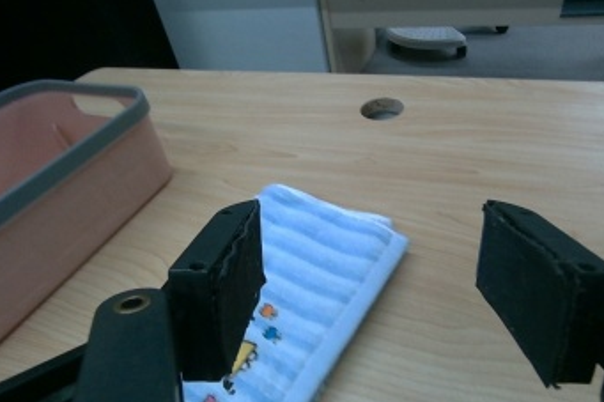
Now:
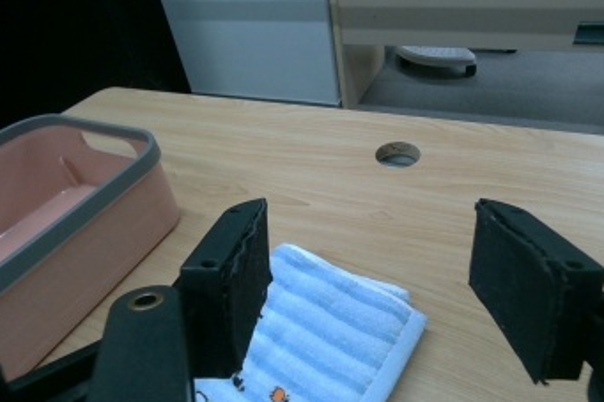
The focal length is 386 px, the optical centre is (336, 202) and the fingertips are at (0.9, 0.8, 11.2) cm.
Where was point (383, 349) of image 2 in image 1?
[366, 266]
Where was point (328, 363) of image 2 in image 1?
[314, 282]
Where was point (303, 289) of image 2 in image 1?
[290, 221]
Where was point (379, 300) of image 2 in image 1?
[363, 225]
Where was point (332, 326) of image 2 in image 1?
[317, 251]
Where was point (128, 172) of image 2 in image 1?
[116, 122]
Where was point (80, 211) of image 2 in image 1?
[67, 160]
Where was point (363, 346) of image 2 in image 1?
[347, 265]
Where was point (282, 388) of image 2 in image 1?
[271, 305]
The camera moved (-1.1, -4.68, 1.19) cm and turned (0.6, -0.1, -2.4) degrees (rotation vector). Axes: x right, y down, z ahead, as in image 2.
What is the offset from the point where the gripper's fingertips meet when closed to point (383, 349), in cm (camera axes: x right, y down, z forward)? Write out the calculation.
Same point in image 1: (366, 266)
Lens distortion: small
With the camera's turn undone = (366, 266) rotated by (-0.6, 0.1, 2.4) degrees = (364, 271)
Shift in y = 271 − 349 = -78 px
Pixels from centre = 271 − 202 = 69 px
Depth = (focal length × move down − pixels from centre × move ahead) / shift = (386 × (-4.68) − 69 × 1.19) / (-78) = (-1806.48 − 82.11) / (-78) = -1888.59 / (-78) = 24.2 cm
Right of the camera = (x − centre x) × depth / focal length = (383 − 336) × 24.2 / 386 = 2.9 cm
Down from the camera = (y − centre y) × depth / focal length = (349 − 202) × 24.2 / 386 = 9.2 cm
From the fingertips = (right, down, depth) − fingertips = (2.9, 9.2, 24.2) − (0.9, 0.8, 11.2) = (2.0, 8.4, 13.0) cm
Between the fingers? no
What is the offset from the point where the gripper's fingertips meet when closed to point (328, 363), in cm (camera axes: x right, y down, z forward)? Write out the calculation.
Same point in image 1: (314, 282)
Lens distortion: small
With the camera's turn undone = (314, 282) rotated by (-0.6, 0.1, 2.4) degrees = (311, 285)
Shift in y = 285 − 363 = -78 px
Pixels from centre = 285 − 202 = 83 px
Depth = (focal length × move down − pixels from centre × move ahead) / shift = (386 × (-4.68) − 83 × 1.19) / (-78) = (-1806.48 − 98.77) / (-78) = -1905.25 / (-78) = 24.4 cm
Right of the camera = (x − centre x) × depth / focal length = (328 − 336) × 24.4 / 386 = -0.5 cm
Down from the camera = (y − centre y) × depth / focal length = (363 − 202) × 24.4 / 386 = 10.2 cm
From the fingertips = (right, down, depth) − fingertips = (-0.5, 10.2, 24.4) − (0.9, 0.8, 11.2) = (-1.4, 9.4, 13.2) cm
Between the fingers? no
